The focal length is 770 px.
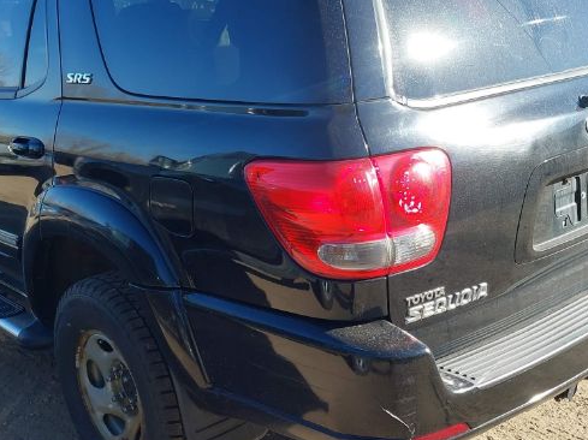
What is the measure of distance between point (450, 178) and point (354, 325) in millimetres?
474

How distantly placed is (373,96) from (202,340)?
89 centimetres

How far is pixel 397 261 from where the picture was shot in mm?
2022

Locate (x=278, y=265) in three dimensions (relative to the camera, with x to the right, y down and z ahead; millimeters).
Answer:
(-43, 121, 2056)

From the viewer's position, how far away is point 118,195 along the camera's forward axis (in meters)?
2.52

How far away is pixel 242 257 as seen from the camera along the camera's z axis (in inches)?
83.7

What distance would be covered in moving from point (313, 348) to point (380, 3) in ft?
3.11

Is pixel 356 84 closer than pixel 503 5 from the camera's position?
Yes

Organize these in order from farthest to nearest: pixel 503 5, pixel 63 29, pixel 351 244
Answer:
1. pixel 63 29
2. pixel 503 5
3. pixel 351 244

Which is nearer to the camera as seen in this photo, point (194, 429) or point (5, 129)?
point (194, 429)

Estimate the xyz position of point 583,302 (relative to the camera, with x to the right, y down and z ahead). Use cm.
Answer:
(95, 27, 256)

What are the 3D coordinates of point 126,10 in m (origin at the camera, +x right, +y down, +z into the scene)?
(-0.58, -0.73, 2.64)

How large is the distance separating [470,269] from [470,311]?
0.13 metres

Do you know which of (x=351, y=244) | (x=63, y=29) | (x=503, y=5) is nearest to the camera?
(x=351, y=244)

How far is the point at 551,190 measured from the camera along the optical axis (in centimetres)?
238

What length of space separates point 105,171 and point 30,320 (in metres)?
1.07

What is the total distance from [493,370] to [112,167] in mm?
1363

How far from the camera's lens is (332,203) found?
6.42 feet

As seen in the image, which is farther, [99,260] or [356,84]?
[99,260]

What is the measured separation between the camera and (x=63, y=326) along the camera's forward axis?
2915 millimetres

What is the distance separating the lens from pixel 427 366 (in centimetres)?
199

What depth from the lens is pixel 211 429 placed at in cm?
252

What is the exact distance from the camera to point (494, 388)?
2.12 meters
